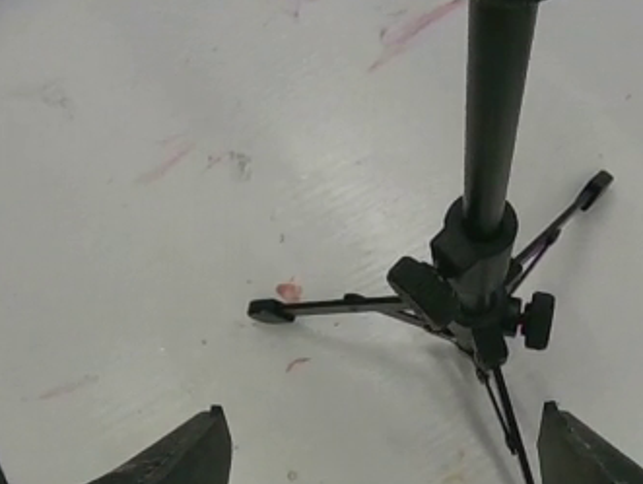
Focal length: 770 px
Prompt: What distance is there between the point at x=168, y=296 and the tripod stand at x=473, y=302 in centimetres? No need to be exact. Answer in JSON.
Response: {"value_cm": 20}

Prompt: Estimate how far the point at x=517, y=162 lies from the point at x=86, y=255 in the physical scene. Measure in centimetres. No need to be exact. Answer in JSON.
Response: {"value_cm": 22}

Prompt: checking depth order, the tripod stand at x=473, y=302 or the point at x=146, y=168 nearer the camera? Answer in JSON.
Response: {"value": "tripod stand at x=473, y=302"}

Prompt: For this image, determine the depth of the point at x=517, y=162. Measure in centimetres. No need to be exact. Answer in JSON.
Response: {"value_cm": 37}

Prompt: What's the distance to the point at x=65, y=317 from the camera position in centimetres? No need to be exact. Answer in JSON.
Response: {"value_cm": 39}

